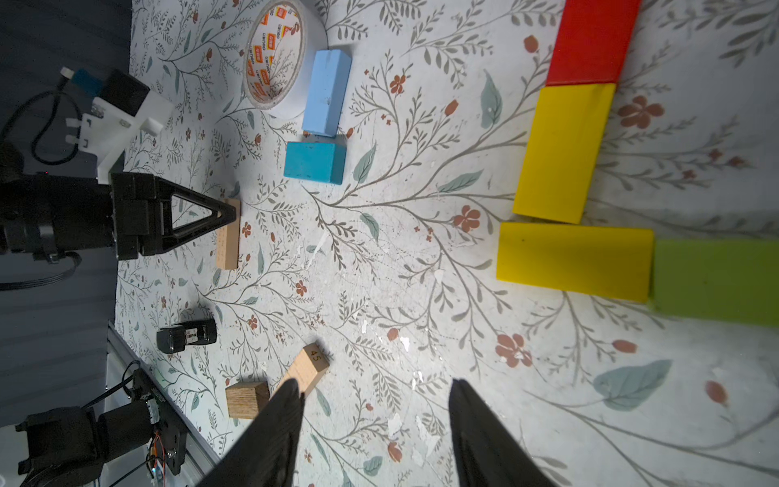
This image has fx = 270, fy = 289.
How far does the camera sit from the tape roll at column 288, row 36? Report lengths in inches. 10.8 in
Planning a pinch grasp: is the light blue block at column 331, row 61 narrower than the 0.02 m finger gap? no
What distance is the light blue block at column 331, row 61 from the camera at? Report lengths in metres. 0.219 m
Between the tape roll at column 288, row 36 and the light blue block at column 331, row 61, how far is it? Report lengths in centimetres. 9.4 cm
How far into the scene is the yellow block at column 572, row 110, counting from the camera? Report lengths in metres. 0.131 m
